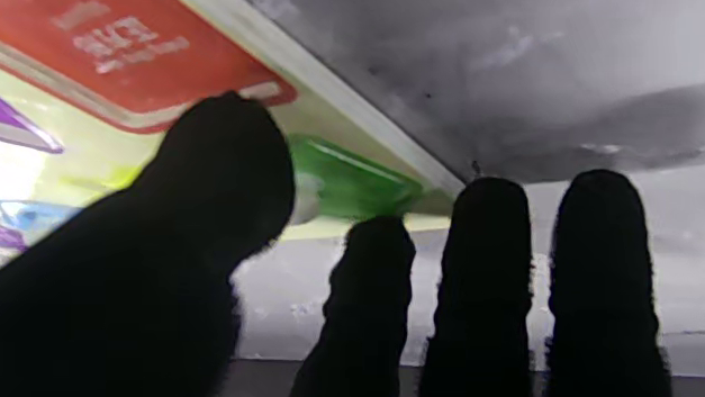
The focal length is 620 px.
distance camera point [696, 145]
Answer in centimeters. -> Point [696, 145] sits about 11.6 centimeters away.
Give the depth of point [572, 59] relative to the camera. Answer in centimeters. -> 9.7 centimeters, roughly.
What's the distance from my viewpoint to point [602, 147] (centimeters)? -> Roughly 12.3 centimeters from the viewpoint.
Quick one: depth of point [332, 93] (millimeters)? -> Close to 113 millimeters.
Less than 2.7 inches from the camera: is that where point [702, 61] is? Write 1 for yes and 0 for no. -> 0
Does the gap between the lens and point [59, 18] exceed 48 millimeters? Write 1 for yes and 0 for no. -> 1
